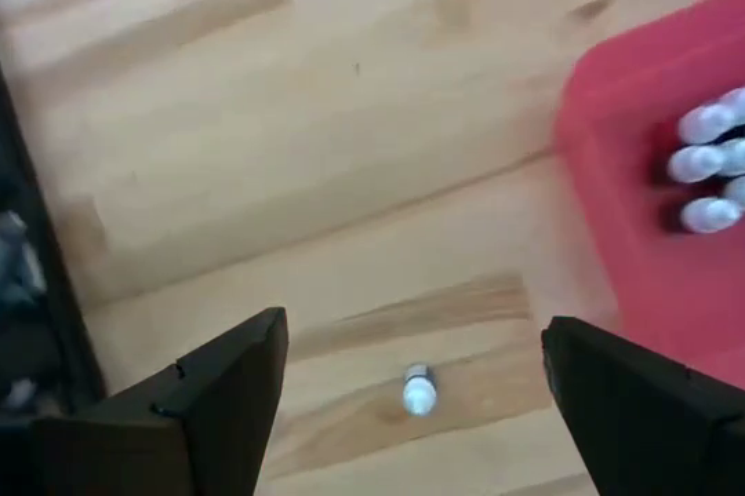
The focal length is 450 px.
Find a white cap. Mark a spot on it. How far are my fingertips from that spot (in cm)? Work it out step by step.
Where the fingertips would meet: at (420, 330), depth ≈ 11.0 cm
White cap: at (711, 214), depth ≈ 22.2 cm
Forward = object depth - fingertip depth = 22.2 - 11.0 = 11.2 cm
Right of the fingertips ≈ 15.7 cm
Down from the fingertips ≈ -3.8 cm
Straight-line distance = sqrt(forward^2 + right^2 + down^2) = sqrt(11.2^2 + 15.7^2 + (-3.8)^2) = 19.7 cm
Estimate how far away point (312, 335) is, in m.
0.271
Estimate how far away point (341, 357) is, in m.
0.270
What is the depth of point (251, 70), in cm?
26.0
